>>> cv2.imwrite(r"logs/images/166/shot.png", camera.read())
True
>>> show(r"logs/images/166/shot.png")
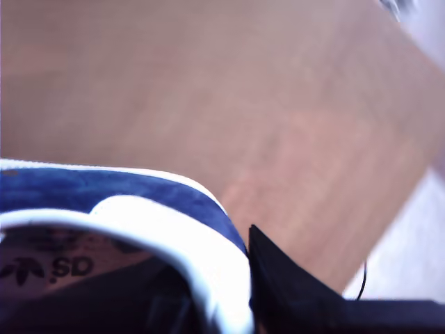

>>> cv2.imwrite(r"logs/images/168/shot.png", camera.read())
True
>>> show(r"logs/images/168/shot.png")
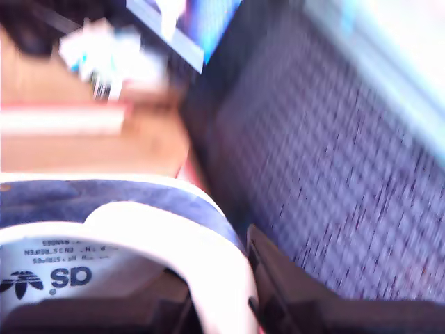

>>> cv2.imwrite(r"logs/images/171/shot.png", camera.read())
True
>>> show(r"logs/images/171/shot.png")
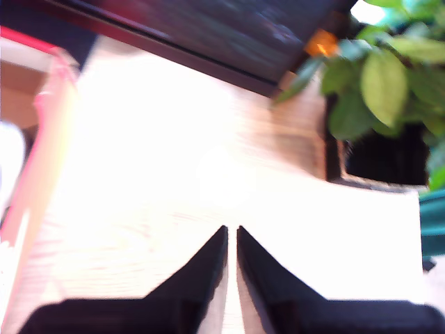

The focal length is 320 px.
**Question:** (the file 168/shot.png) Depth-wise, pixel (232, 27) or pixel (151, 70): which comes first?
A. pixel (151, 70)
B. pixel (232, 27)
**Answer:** B.

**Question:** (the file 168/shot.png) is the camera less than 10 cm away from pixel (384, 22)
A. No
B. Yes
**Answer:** A.

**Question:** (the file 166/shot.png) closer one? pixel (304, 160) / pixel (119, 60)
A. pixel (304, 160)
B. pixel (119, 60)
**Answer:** B.

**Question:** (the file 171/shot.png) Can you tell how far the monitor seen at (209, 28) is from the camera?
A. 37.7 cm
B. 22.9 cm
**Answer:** B.

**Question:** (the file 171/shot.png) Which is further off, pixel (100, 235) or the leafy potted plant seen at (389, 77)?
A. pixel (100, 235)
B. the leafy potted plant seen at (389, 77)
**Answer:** A.

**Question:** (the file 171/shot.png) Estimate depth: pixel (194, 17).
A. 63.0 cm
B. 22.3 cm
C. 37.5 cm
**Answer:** B.

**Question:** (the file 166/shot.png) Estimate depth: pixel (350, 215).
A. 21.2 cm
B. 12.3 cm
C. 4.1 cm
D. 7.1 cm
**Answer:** A.

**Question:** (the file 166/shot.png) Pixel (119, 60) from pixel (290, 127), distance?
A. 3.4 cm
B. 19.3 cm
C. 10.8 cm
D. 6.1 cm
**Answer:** C.

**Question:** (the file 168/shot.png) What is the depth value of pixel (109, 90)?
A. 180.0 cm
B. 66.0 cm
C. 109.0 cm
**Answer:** B.

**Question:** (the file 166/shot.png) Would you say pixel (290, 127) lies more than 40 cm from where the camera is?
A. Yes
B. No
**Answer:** B.

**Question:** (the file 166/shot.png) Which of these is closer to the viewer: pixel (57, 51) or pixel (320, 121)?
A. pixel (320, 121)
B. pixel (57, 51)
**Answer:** B.

